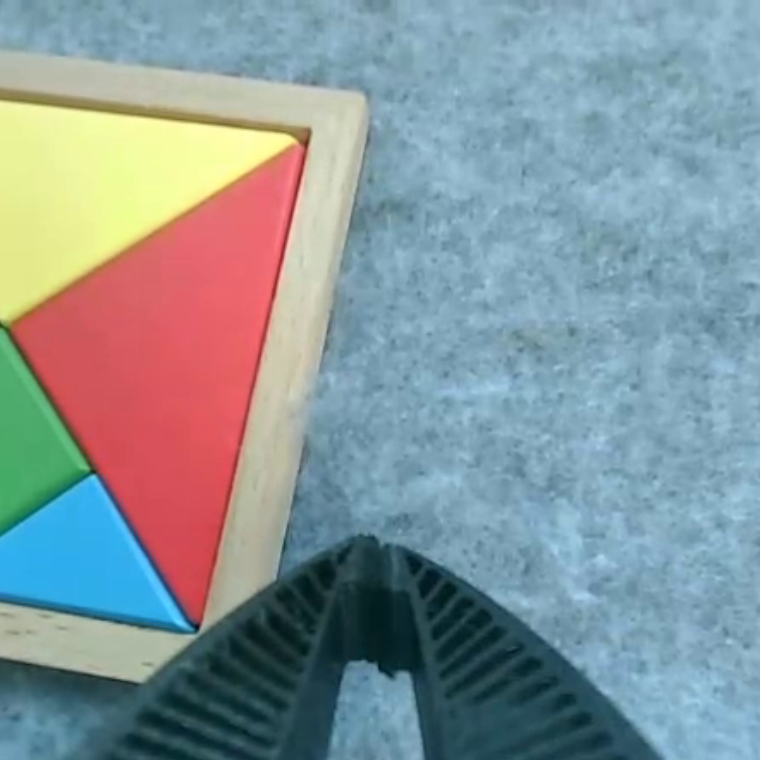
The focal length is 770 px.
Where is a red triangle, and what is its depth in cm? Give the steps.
Position in the image: (143, 353)
Edge pixels: (13, 333), (251, 386)
Apparent size = sqrt((251 - 13)^2 + (386 - 333)^2) = 244 px
Actual size: about 4.6 cm
Depth = focal length * actual size / apparent size = 770 * 4.6 / 244 = 14.5 cm
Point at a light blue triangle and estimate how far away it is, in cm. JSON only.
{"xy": [74, 559], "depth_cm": 13.5}
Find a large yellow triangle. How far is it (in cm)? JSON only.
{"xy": [36, 190], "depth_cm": 15.3}
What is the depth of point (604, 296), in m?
0.15
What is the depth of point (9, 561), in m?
0.14
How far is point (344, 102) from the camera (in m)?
0.16
